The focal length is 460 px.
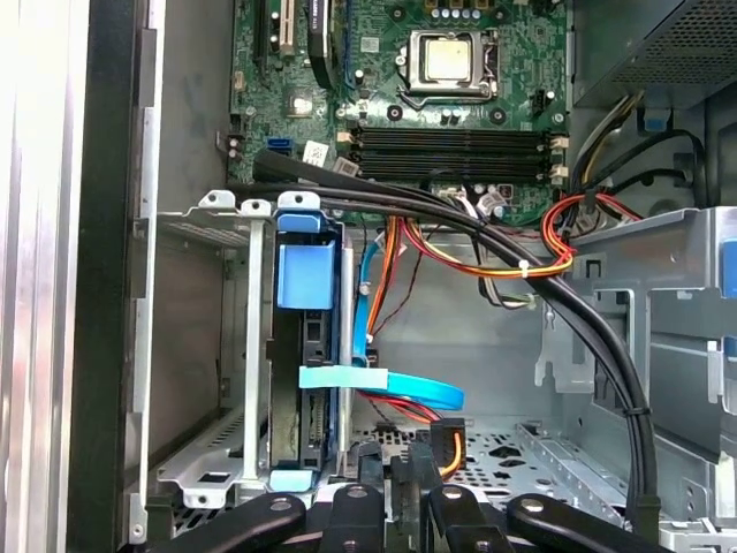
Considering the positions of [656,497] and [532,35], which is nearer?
[656,497]

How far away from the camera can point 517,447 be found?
0.982ft

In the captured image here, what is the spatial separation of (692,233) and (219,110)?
0.942ft

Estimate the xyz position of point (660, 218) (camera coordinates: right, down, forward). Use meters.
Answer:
(0.134, -0.029, 0.208)

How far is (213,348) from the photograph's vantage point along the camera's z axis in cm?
31.8

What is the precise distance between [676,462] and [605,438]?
67mm

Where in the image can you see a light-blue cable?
(390, 385)

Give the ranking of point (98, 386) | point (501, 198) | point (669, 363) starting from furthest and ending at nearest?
point (501, 198) → point (669, 363) → point (98, 386)

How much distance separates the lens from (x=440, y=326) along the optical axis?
341 mm

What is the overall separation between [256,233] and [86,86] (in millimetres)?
84

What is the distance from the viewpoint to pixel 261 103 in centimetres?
33.1

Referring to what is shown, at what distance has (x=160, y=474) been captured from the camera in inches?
7.54

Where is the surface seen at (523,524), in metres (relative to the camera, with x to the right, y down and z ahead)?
(0.034, 0.053, 0.099)

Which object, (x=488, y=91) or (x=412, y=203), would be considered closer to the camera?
(x=412, y=203)

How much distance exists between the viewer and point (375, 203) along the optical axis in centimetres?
26.1

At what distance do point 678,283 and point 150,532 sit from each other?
0.801ft

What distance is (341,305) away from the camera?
7.77 inches

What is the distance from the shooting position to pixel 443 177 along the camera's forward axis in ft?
1.048
